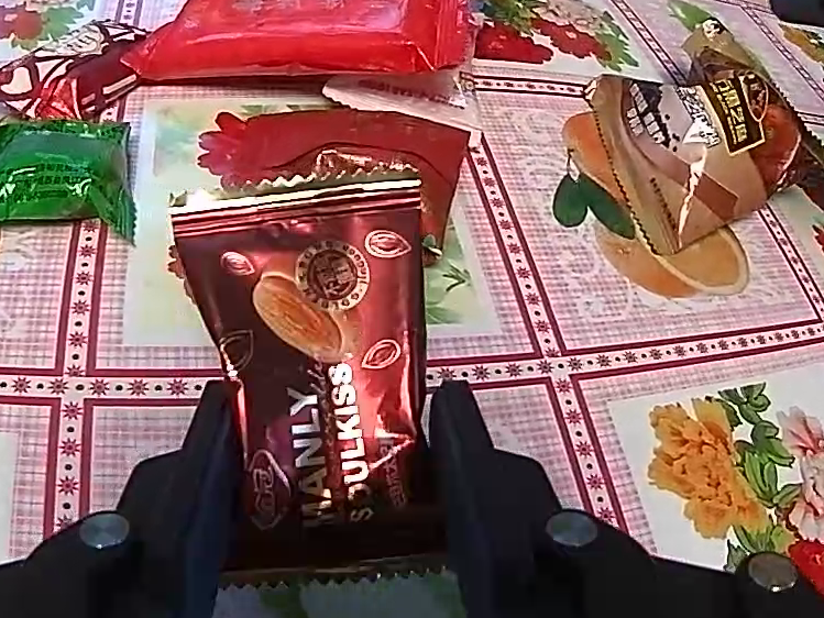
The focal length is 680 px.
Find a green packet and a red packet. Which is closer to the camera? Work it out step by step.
Green packet: pixel (26, 166), depth: about 17.1 cm
Red packet: pixel (387, 18), depth: about 21.6 cm
Compare the depths: 17.1 < 21.6
Answer: green packet
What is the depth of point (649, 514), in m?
0.145
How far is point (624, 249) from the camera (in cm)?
20.7
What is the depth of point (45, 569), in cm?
6.7
